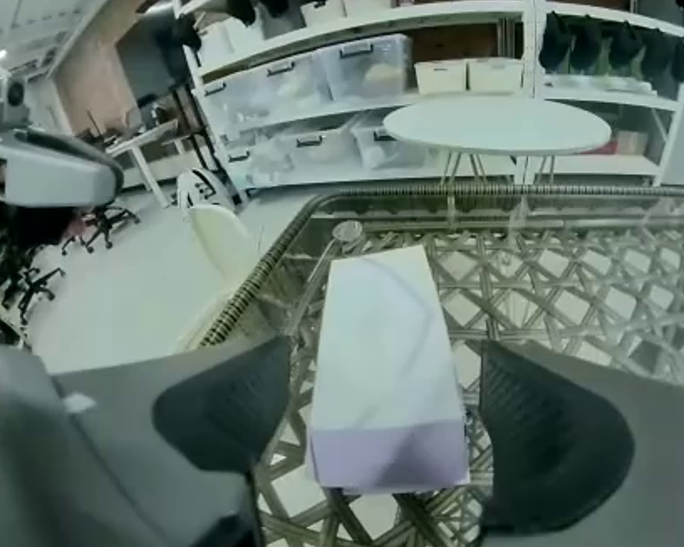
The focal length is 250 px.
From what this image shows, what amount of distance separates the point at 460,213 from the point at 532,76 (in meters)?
1.197

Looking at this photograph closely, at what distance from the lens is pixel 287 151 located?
5.185 ft

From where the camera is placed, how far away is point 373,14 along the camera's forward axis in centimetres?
78.0

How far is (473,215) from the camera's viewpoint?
0.815 ft

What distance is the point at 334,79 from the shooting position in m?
1.043

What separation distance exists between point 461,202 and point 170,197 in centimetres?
320.8

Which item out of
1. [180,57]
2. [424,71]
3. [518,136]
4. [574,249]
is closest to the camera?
[574,249]

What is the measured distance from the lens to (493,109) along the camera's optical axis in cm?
44.7

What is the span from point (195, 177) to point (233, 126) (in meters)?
0.430

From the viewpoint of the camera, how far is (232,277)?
58.6cm

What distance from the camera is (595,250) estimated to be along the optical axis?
0.559 feet

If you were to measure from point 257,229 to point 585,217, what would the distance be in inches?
64.95

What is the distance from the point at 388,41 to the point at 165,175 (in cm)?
340.4

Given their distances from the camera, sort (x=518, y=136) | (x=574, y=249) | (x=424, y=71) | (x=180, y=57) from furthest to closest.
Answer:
(x=180, y=57), (x=424, y=71), (x=518, y=136), (x=574, y=249)

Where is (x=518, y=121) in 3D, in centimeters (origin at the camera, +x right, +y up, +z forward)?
(34.6, 28.9, 36.3)

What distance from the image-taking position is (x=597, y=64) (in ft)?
1.868

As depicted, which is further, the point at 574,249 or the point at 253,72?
the point at 253,72

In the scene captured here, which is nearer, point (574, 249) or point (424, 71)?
point (574, 249)

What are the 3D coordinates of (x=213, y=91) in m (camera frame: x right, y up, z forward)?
(-0.801, 1.011, 1.196)

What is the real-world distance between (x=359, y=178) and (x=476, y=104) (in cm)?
101.4

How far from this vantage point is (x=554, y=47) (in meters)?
0.573

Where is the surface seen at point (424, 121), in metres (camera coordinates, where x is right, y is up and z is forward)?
(0.167, 0.311, 0.441)

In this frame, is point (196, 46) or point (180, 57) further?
point (180, 57)
